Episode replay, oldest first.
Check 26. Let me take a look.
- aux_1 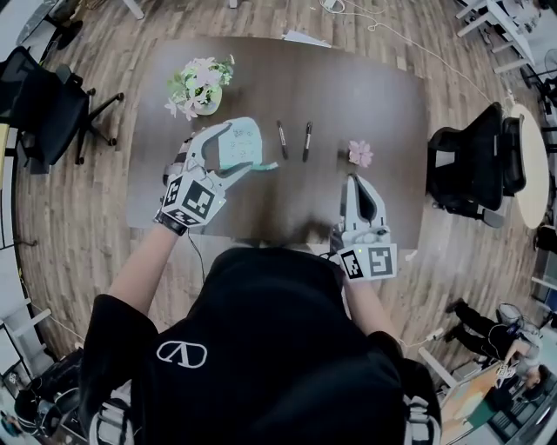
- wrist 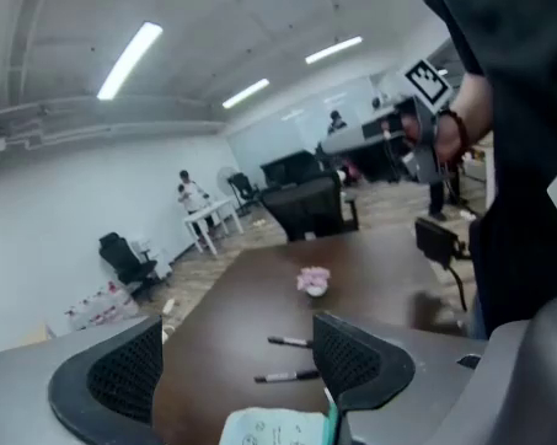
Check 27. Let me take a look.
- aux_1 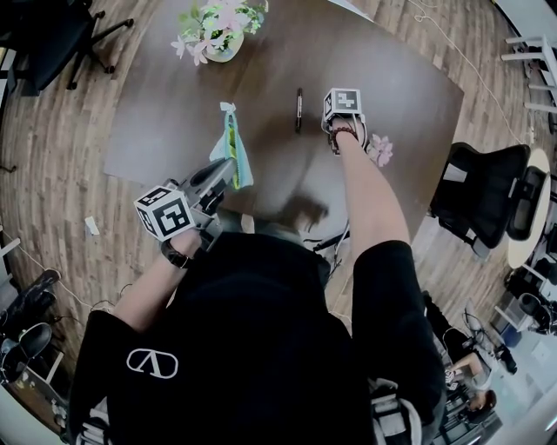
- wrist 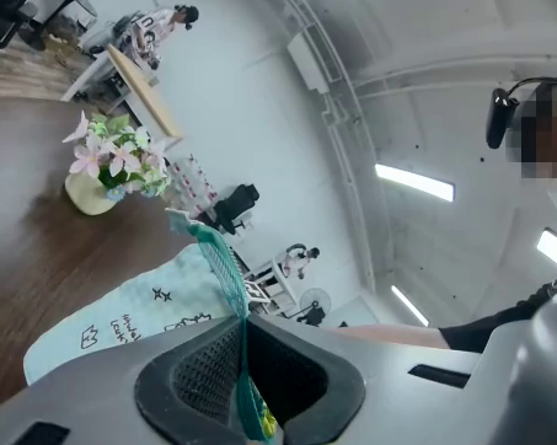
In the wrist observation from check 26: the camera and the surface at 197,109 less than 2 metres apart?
No

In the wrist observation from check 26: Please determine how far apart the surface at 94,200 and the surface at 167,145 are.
Roughly 2.16 metres

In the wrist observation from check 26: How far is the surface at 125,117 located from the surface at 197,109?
Roughly 2.23 metres

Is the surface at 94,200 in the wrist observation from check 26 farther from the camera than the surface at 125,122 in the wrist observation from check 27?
Yes

